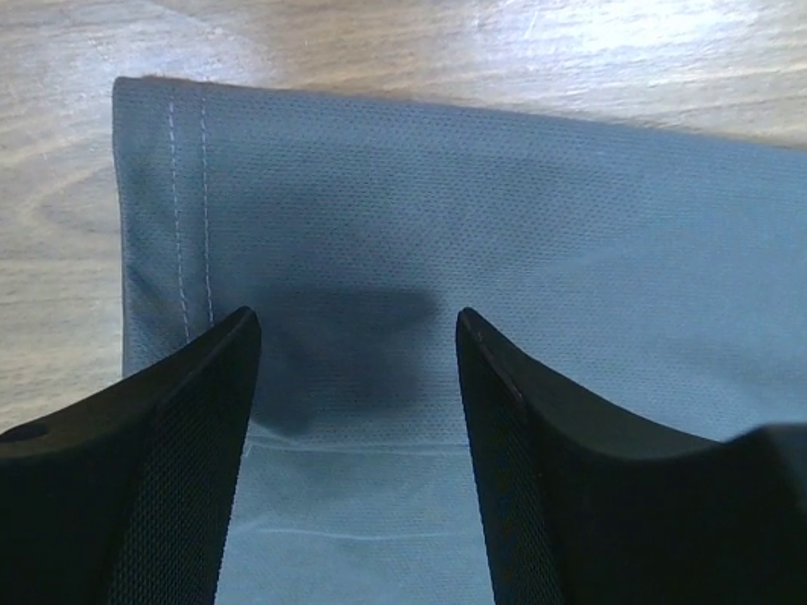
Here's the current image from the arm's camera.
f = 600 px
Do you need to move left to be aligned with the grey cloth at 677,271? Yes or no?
no
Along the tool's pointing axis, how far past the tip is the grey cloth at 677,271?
0.7 inches along the approach axis.
